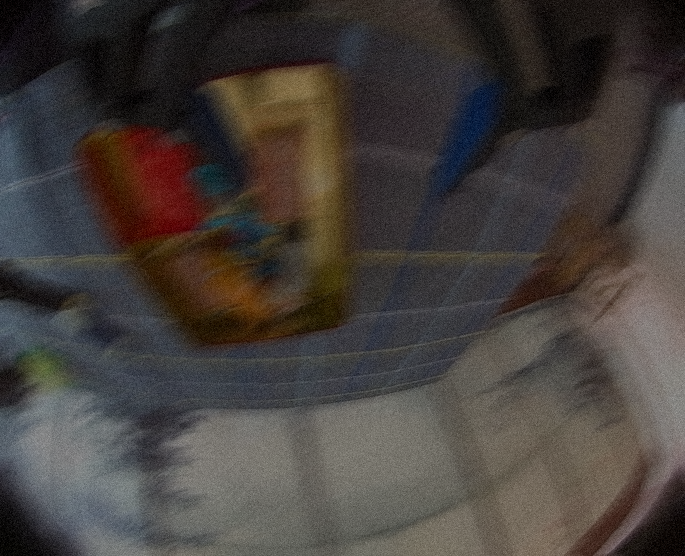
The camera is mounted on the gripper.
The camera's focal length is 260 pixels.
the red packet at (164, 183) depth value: 15.7 cm.
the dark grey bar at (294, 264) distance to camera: 21.2 cm.
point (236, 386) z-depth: 43.2 cm.
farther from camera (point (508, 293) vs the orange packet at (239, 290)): Point (508, 293).
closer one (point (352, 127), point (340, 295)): Point (352, 127).
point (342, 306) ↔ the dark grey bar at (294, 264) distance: 7.7 cm.
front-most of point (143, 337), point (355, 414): Point (143, 337).
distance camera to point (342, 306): 26.3 cm.
